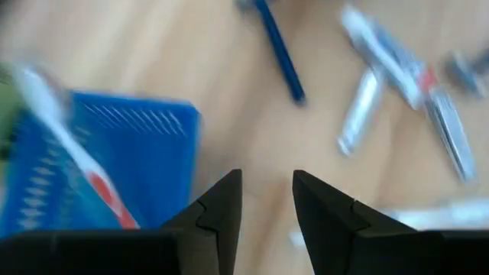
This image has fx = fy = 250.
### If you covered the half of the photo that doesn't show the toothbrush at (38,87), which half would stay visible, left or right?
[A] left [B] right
A

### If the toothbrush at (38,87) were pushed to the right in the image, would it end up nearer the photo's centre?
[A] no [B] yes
B

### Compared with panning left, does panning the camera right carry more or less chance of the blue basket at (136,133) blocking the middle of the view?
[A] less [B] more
A

